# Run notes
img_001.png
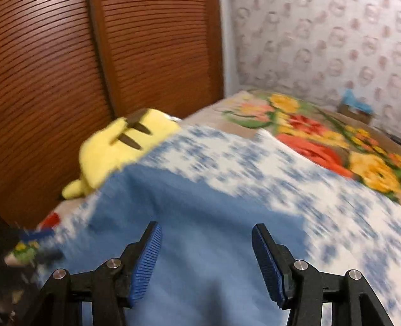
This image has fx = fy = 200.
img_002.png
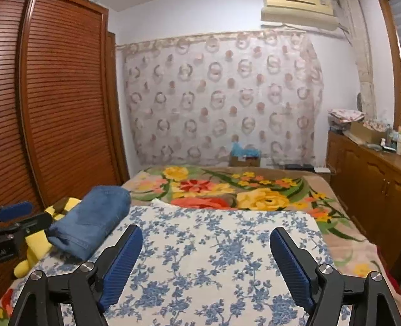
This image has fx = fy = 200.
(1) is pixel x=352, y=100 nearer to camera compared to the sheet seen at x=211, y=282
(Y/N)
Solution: N
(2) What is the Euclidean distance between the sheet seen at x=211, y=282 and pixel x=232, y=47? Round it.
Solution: roughly 83 inches
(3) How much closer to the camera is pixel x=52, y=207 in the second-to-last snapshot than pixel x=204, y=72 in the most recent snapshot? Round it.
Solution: 51 inches
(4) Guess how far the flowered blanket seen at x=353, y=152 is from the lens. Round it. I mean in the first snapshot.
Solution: roughly 30 inches
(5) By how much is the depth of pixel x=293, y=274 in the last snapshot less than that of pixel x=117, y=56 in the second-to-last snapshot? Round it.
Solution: 23 inches
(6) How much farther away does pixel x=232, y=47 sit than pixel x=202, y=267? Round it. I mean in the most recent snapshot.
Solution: roughly 58 inches
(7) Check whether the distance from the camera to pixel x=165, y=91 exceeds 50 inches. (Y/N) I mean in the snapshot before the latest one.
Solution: N
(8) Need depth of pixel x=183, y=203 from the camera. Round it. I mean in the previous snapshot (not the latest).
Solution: roughly 9 inches
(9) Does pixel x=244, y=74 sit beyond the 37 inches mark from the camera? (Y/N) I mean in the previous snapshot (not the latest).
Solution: Y
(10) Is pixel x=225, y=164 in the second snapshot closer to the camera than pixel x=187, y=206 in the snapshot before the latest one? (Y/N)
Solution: N
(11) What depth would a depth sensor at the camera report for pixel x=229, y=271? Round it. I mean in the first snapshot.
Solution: roughly 7 inches
